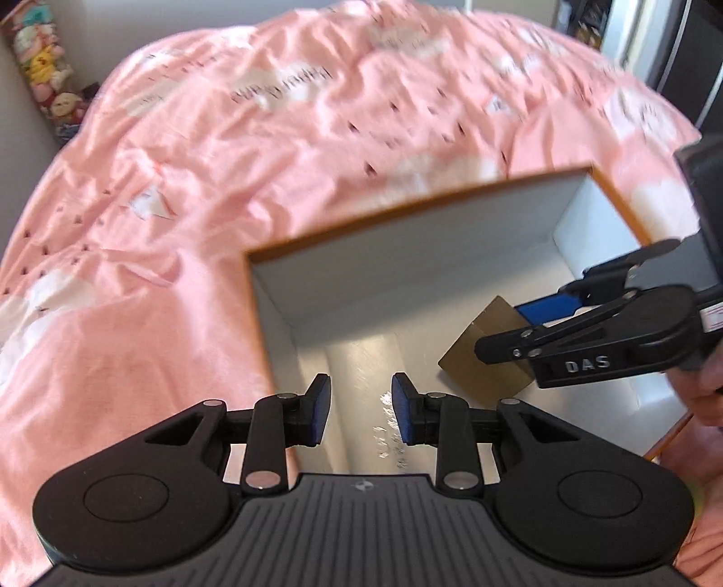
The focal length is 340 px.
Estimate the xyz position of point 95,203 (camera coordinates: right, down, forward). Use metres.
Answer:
(-0.394, -0.144, 0.362)

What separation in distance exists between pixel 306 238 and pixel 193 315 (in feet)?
0.428

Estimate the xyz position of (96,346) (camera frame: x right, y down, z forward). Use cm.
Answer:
(-21.9, 3.6, 21.0)

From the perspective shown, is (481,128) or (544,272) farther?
(481,128)

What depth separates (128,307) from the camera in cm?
25.4

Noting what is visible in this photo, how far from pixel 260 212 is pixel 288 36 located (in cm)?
46.7

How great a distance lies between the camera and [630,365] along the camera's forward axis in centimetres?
10.4

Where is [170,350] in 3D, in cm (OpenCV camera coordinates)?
(-15.9, 4.0, 24.4)

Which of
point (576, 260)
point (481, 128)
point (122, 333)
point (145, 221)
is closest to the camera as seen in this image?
point (122, 333)

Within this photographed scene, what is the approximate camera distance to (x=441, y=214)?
0.232m

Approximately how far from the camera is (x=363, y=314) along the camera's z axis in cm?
30.2

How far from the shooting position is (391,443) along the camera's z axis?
9.43 inches

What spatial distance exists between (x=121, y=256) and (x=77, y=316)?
98mm

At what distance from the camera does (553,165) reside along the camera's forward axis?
0.344 m

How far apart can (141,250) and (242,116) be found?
26.5 cm

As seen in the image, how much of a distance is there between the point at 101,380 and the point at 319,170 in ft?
0.933

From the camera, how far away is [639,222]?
0.203 metres

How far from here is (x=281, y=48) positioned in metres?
0.480

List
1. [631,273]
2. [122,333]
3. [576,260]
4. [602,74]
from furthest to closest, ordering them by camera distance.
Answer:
[602,74]
[576,260]
[122,333]
[631,273]

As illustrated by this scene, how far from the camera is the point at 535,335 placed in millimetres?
164

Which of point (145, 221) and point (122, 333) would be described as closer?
point (122, 333)

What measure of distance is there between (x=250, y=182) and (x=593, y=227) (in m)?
0.366

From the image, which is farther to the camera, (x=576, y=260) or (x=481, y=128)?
(x=481, y=128)
